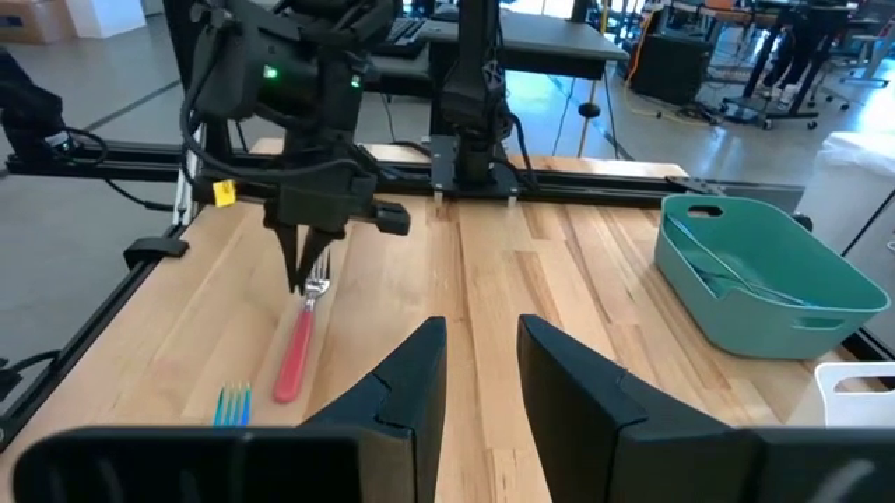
### Distance and direction, both horizontal and vertical, from the gripper's aim to the handle @ [292, 355]? In inches, please.
Left by 5.6 inches, then down by 6.5 inches.

### I need the approach-axis distance from the fingertips to the handle @ [292, 355]. In inches, please.
Roughly 9.4 inches.

